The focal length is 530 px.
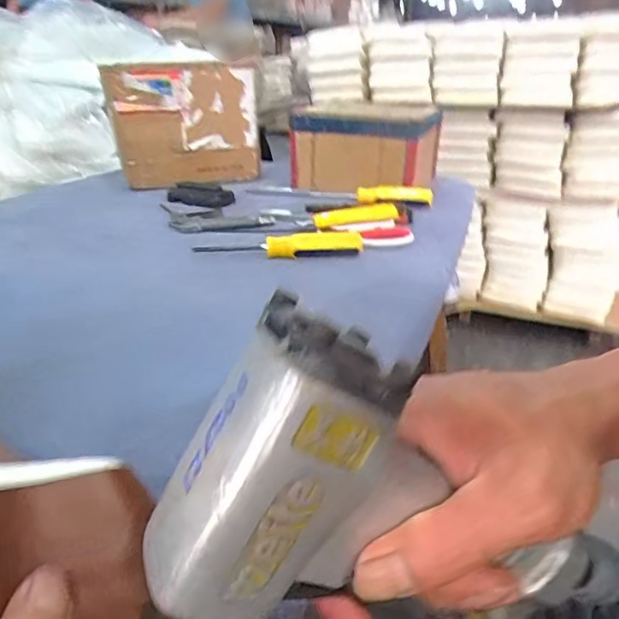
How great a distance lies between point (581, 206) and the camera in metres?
1.706

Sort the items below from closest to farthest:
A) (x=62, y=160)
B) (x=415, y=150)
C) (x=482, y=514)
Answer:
(x=482, y=514) < (x=415, y=150) < (x=62, y=160)

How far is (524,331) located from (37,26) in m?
1.814

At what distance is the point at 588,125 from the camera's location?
5.158 ft

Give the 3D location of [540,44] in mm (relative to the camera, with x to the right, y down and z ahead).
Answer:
(660, -756, 1513)

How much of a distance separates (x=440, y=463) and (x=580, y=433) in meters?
0.052

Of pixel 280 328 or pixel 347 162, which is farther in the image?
pixel 347 162

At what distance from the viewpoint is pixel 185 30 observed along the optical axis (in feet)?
7.751

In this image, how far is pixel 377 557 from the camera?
0.551ft

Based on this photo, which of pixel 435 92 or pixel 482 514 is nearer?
pixel 482 514

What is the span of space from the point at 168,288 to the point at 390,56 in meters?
1.279

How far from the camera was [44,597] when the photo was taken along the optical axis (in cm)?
16.4

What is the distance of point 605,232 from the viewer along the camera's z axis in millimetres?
1710

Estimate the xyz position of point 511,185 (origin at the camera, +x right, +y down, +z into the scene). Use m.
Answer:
(0.674, -0.414, 1.765)

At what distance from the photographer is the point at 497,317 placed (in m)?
1.997

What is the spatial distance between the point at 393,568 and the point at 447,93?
5.535 feet

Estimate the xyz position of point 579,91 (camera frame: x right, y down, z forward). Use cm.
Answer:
(78.4, -63.3, 154.0)

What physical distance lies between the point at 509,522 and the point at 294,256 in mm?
477

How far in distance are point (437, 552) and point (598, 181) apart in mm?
1773

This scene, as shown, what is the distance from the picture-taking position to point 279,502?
0.143 metres

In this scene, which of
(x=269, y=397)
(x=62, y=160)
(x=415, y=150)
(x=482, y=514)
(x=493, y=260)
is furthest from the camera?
(x=493, y=260)

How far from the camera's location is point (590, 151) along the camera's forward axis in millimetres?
1607
